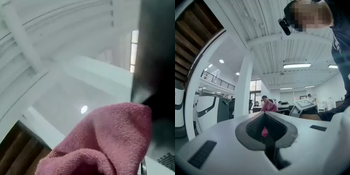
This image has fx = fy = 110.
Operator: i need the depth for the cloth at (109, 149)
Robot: 0.079 m.
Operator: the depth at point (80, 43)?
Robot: 2.106 m.
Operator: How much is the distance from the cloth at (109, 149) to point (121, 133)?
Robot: 0.018 m.
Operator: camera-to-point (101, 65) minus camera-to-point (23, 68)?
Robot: -0.327 m.
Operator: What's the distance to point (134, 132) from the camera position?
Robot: 0.077 m.
